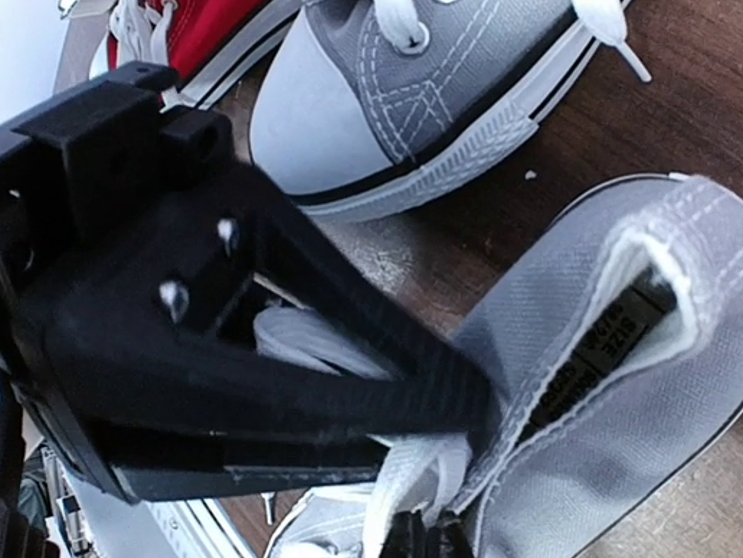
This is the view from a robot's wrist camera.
### Which edge of the image, left or right, is the gripper closer to than the red shoe at <202, 9> is?
Right

### Which side of the grey sneaker at <429, 56> needs a block so the red shoe at <202, 9> can't slide sideways into it, right or left, from the camera's view?
Left

### A lid slides in horizontally and hides the grey sneaker at <429, 56> only after hiding the grey canvas shoe at <650, 387>. From which side of the image does it enter: left or right?
Right

### Suppose you skip the grey canvas shoe at <650, 387> except when it is farther from the camera than the red shoe at <202, 9>. Do you skip the grey canvas shoe at <650, 387>?
Yes

